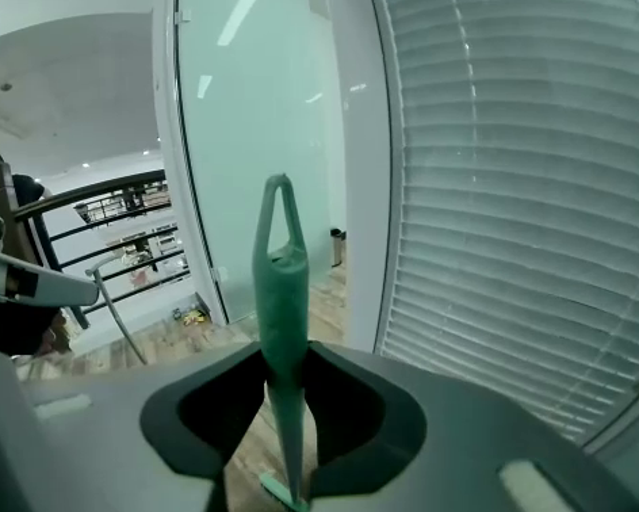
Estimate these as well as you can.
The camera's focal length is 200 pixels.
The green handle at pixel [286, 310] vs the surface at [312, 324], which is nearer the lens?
Closer: the green handle at pixel [286, 310]
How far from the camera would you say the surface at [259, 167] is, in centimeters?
The camera is 104.0 cm from the surface at [259, 167].
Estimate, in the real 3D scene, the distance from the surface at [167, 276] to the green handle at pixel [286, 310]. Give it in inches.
The distance is about 64.2 in.
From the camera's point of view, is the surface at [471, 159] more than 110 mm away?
Yes.
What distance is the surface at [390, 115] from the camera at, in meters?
I'd say 0.192 m.
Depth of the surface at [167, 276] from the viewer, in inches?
49.9 in, roughly.
